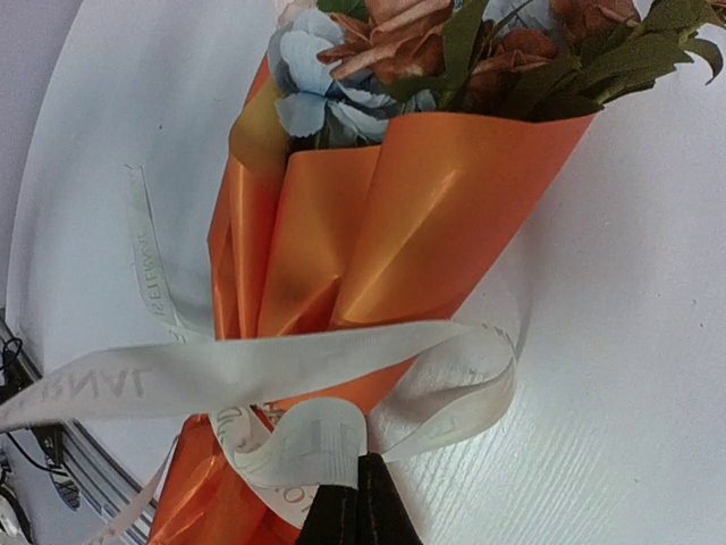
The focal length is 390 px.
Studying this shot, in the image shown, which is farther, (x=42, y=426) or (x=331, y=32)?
(x=42, y=426)

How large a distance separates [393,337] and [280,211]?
0.065 metres

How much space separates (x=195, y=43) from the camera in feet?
0.894

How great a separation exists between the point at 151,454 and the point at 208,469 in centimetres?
18.4

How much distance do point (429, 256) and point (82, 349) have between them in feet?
1.283

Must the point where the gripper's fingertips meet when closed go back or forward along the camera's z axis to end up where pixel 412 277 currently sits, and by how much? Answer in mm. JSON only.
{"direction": "forward", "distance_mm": 23}

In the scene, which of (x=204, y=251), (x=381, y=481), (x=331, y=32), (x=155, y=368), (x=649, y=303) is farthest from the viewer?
(x=204, y=251)

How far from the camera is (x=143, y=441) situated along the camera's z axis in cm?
29.9

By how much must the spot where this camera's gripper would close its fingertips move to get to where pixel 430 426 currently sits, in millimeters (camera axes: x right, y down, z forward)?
(39, 31, 104)

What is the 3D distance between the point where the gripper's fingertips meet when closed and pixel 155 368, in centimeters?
6.4

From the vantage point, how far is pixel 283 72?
14.6cm

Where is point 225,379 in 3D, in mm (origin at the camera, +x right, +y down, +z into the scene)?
(-38, 31, 108)

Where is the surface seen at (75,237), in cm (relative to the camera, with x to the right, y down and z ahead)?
(-29.7, -3.7, 34.2)

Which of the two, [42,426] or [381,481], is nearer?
[381,481]

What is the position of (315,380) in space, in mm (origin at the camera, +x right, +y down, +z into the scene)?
(-12, 34, 120)

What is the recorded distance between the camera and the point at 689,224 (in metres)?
0.147

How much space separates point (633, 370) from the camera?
159 millimetres

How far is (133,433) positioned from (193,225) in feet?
0.685

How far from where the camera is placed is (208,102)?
0.263 meters

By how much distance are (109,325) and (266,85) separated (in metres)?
0.285

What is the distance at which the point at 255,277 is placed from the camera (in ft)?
0.509

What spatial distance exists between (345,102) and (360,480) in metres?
0.127

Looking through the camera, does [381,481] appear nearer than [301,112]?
Yes

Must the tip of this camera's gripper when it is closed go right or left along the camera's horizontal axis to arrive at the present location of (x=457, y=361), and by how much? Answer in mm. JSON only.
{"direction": "right", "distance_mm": 51}

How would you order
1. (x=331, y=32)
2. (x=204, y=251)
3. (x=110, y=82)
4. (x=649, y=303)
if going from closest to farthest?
(x=331, y=32) → (x=649, y=303) → (x=204, y=251) → (x=110, y=82)

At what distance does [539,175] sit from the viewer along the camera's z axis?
0.107 m

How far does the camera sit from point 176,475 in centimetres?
17.5
